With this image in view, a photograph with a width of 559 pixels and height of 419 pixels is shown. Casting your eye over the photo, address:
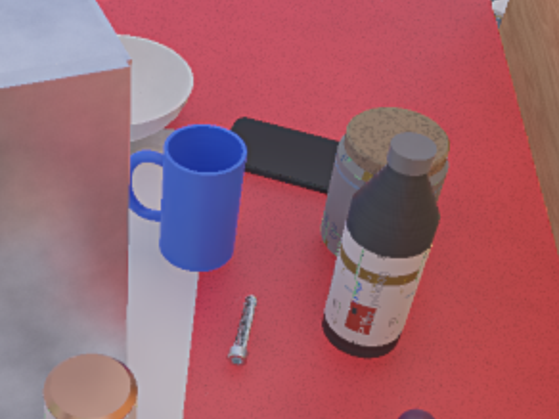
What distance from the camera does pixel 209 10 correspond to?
108.8cm

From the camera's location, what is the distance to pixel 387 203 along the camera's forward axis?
24.57 inches

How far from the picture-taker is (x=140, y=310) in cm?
71.4

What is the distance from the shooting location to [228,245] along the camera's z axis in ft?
2.48

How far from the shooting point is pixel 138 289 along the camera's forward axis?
731 mm

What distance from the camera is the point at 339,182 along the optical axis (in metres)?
0.75

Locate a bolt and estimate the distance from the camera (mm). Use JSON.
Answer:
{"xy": [244, 330], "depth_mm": 700}

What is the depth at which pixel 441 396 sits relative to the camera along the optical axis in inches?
27.25
